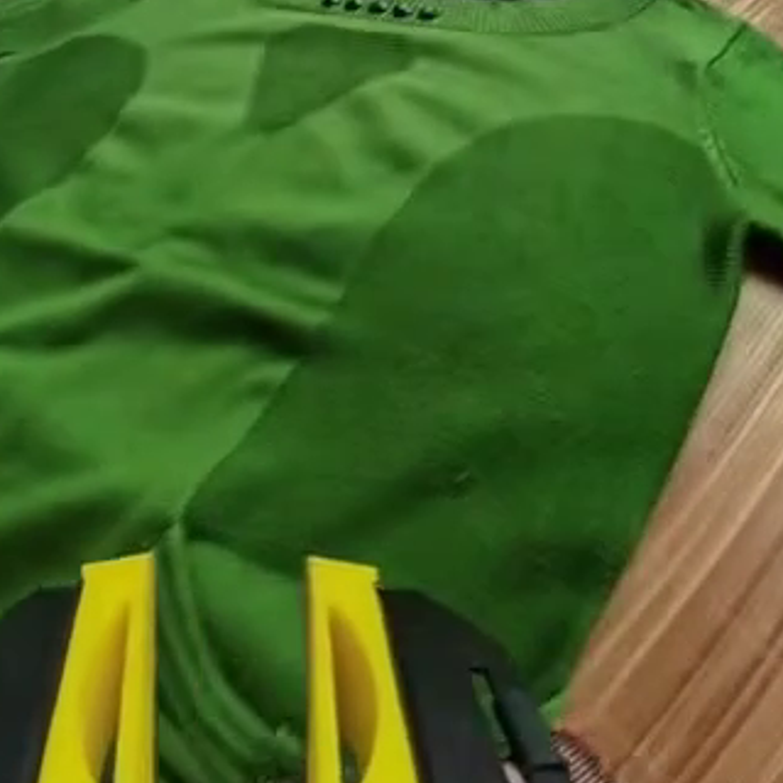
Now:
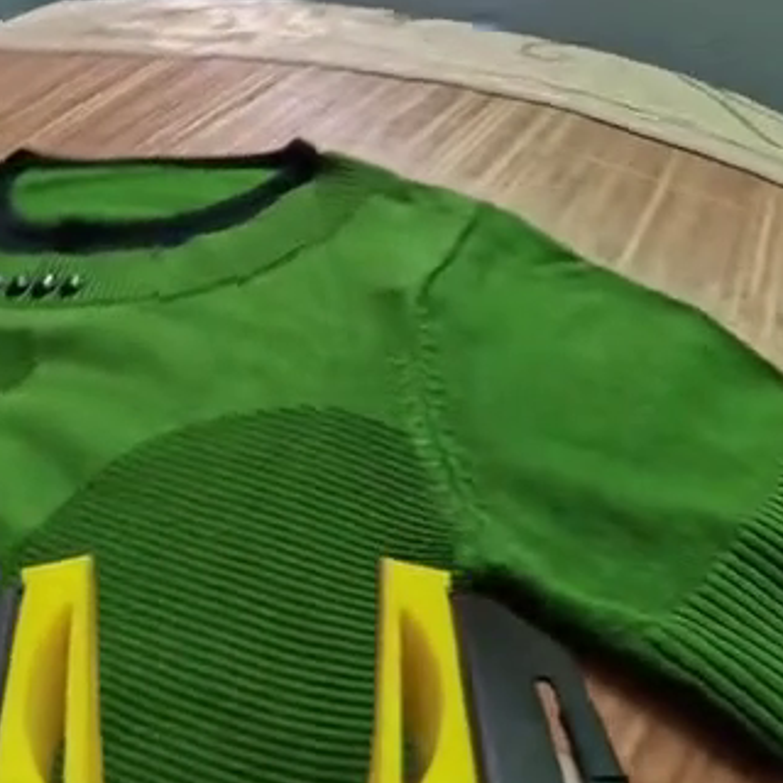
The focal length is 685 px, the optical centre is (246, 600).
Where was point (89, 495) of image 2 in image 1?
[484, 143]
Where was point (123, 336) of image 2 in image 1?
[484, 52]
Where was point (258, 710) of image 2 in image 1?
[626, 278]
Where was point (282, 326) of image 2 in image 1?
[606, 68]
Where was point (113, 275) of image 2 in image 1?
[460, 12]
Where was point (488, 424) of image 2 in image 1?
[754, 156]
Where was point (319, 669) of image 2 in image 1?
[662, 263]
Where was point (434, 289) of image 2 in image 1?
[714, 69]
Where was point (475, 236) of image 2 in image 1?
[740, 42]
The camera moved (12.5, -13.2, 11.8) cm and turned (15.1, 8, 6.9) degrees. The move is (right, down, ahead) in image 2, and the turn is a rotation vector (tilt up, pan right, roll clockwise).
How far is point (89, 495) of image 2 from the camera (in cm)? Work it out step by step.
In image 1: (484, 143)
Lens distortion: too large to triangulate
Depth ~ 28.5 cm
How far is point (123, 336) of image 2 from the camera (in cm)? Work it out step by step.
In image 1: (484, 52)
Lens distortion: too large to triangulate
Depth ~ 33.4 cm
